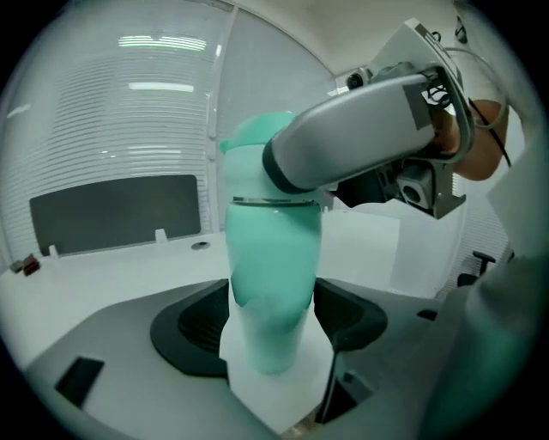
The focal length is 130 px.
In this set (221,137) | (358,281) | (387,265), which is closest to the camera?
(358,281)

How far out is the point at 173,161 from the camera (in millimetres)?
415

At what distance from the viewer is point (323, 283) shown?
0.075m

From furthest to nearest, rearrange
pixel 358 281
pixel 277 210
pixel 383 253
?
pixel 383 253 > pixel 358 281 > pixel 277 210

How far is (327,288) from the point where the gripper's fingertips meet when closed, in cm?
4.9

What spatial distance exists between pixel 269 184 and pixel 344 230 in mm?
654

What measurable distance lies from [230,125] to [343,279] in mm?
734

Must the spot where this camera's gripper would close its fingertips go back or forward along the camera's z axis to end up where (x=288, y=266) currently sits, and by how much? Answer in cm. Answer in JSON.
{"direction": "back", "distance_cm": 5.1}

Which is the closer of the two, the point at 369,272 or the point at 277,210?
the point at 277,210

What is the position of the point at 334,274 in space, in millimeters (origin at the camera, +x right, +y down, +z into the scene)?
(148, 137, 283)

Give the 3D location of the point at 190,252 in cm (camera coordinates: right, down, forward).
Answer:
(-27.3, 11.2, 37.3)

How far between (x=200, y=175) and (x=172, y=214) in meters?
0.194

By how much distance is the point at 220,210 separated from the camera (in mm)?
578

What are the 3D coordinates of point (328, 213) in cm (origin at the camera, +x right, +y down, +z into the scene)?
(45.2, -3.7, 102.9)

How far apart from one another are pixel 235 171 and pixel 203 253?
405mm

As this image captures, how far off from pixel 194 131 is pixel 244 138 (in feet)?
1.967

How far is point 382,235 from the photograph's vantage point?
20.39 inches

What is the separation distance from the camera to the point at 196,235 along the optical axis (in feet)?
1.652

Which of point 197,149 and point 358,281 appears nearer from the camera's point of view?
point 358,281

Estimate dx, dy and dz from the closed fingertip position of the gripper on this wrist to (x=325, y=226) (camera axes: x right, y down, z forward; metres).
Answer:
(0.272, -0.007, 0.562)

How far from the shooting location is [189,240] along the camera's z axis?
462 millimetres

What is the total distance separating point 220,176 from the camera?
0.549m

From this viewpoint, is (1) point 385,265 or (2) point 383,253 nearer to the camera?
(1) point 385,265

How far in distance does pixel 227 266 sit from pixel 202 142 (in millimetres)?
510

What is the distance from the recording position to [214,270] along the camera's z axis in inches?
11.64

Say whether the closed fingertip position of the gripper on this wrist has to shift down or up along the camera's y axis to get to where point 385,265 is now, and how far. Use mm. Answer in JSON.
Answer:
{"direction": "down", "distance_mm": 83}

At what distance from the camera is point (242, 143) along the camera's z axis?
2.03 inches
